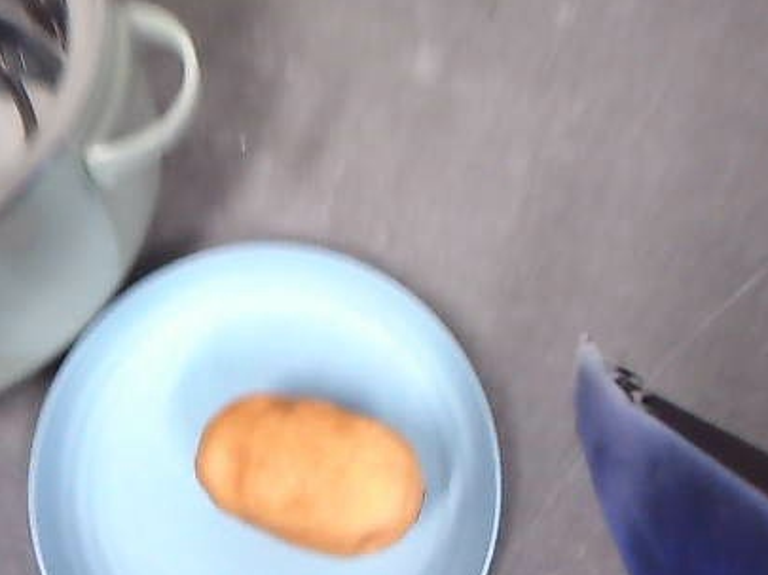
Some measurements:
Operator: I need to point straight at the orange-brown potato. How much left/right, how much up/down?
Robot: Centering the claw on the orange-brown potato means moving it 0.012 m right and 0.139 m down.
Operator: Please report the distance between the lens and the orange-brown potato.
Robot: The orange-brown potato is at a depth of 0.331 m.
